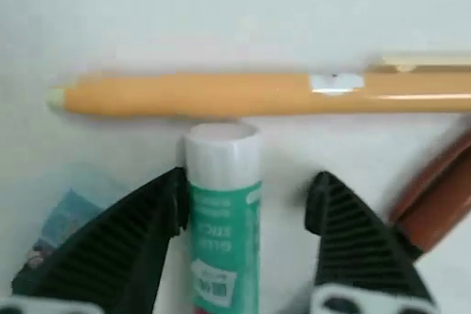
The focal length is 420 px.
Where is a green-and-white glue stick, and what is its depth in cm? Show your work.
Pixel: (223, 221)
Endpoints: (190, 232), (259, 230)
Size in pixels = sqrt((259 - 190)**2 + (232 - 230)**2) = 69 px
True size ~ 2.2 cm
Distance from the camera = focal length * true size / size in pixels = 420 * 2.2 / 69 = 13.4 cm
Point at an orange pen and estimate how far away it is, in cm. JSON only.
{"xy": [279, 94], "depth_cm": 11.8}
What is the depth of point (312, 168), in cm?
13.9
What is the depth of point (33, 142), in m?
0.13
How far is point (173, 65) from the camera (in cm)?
12.7
